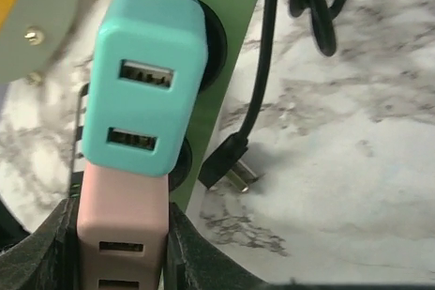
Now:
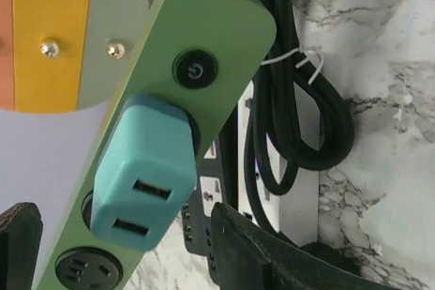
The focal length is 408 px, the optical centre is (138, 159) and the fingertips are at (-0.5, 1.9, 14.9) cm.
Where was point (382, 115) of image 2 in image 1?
[271, 116]
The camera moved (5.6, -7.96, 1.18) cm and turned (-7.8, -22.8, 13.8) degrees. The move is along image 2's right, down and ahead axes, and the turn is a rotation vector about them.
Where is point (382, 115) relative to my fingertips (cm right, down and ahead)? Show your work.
In image 1: (271, 116)
Lens distortion: small
With the camera's turn undone = (271, 116) rotated by (7.8, 22.8, -13.8) degrees = (470, -23)
Parallax in y = -23 - 115 = -138 px
Pixels from centre = -23 - 159 = -182 px
Depth = (focal length * move down - pixels from centre * move ahead) / parallax = (408 * (-7.96) - (-182) * 1.18) / (-138) = (-3247.68 - (-214.76)) / (-138) = -3032.92 / (-138) = 22.0 cm
Right of the camera = (x - centre x) * depth / focal length = (382 - 138) * 22.0 / 408 = 13.2 cm
Down from the camera = (y - centre y) * depth / focal length = (115 - 159) * 22.0 / 408 = -2.4 cm
From the fingertips = (right, down, depth) - fingertips = (13.2, -2.4, 22.0) - (-0.5, 1.9, 14.9) = (13.7, -4.3, 7.1) cm
Between the fingers? no
